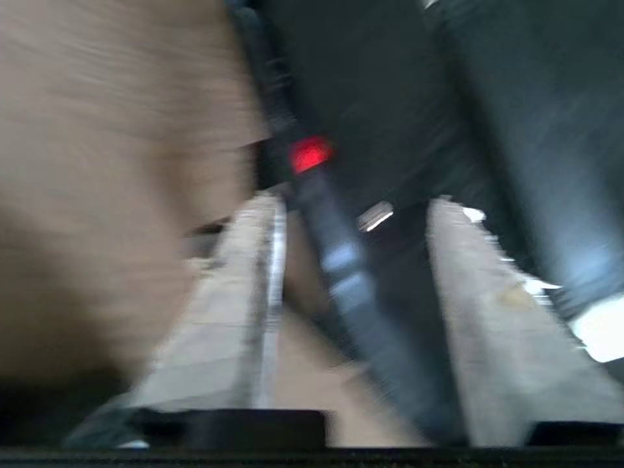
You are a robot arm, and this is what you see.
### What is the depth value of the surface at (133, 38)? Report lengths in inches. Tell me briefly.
14.5 inches from the camera.

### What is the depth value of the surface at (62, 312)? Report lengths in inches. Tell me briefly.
18.3 inches from the camera.

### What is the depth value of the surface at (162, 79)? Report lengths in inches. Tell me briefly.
14.5 inches from the camera.

